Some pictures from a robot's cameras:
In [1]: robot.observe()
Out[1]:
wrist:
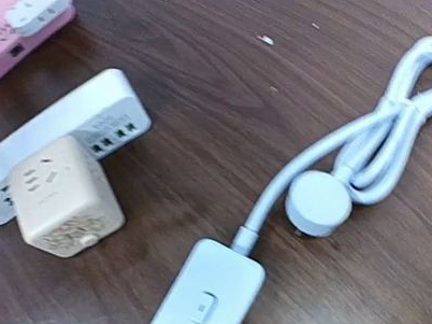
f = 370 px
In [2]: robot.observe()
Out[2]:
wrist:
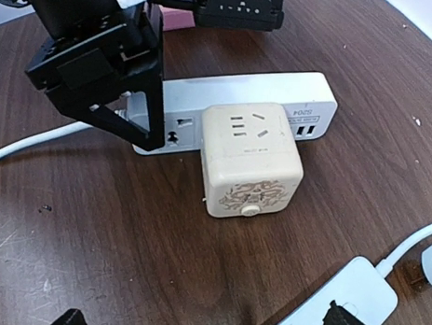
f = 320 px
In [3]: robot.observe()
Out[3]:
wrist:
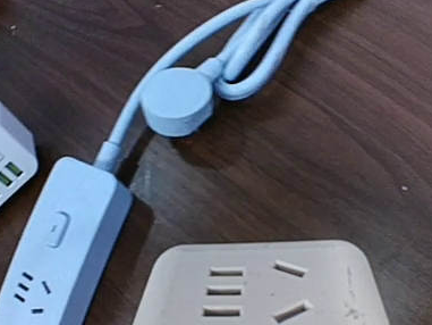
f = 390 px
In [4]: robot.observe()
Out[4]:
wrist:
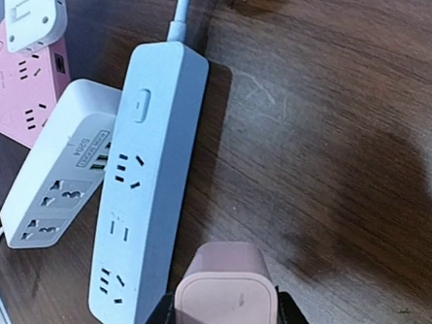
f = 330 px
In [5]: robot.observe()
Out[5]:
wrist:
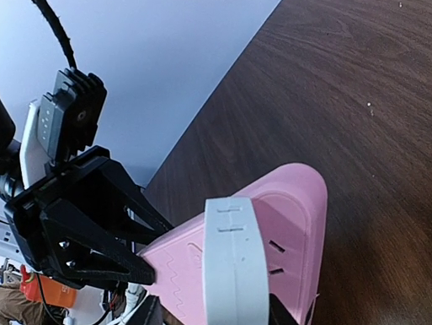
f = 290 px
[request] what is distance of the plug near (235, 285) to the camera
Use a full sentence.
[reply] In this image, the depth of the plug near (235, 285) is roughly 7.4 centimetres.
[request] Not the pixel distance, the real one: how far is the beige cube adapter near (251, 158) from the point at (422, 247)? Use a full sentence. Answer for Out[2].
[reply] As the crow flies, the beige cube adapter near (251, 158) to the point at (422, 247) is 16.5 centimetres.
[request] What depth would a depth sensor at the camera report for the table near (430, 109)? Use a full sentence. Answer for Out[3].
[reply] From where the picture was taken, the table near (430, 109) is about 19.8 centimetres away.
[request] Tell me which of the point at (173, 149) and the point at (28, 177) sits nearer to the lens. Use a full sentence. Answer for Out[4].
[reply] Of the point at (28, 177) and the point at (173, 149), the one nearer the lens is the point at (173, 149).
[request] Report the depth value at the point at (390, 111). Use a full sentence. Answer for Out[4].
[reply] Relative to the camera, the point at (390, 111) sits at a depth of 12.9 centimetres.
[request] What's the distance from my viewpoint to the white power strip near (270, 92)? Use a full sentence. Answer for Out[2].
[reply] Measured from the camera, the white power strip near (270, 92) is 22.3 centimetres away.
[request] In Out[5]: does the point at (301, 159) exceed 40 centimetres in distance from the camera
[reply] No
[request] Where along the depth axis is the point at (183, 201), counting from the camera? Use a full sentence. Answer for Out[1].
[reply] From the lens, the point at (183, 201) is about 25.5 centimetres away.
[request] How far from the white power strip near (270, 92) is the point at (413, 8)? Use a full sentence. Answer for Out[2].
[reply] The segment joining the point at (413, 8) and the white power strip near (270, 92) has a length of 42.2 centimetres.
